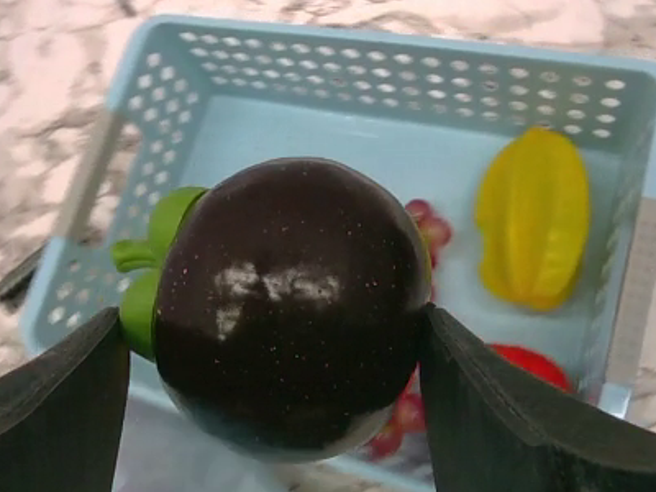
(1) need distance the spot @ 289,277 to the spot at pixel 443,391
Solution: Around 3.6 cm.
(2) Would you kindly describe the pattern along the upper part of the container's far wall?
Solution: It has rows of small rounded holes punched through it.
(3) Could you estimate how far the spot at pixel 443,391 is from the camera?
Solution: Around 11.9 cm.
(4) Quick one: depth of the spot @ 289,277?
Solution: Around 12.6 cm.
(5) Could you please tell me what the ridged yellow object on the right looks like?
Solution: A toy star fruit (carambola).
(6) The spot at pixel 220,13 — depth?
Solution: Around 47.5 cm.
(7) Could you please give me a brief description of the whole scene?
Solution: A gripper with dark fingers holds a shiny, dark eggplant-like toy with a green top above a light-blue plastic basket. Inside the basket are a yellow ridged fruit, some small reddish grape-like fruits and a partly hidden red item. The basket rests on a pale, marble-patterned surface.
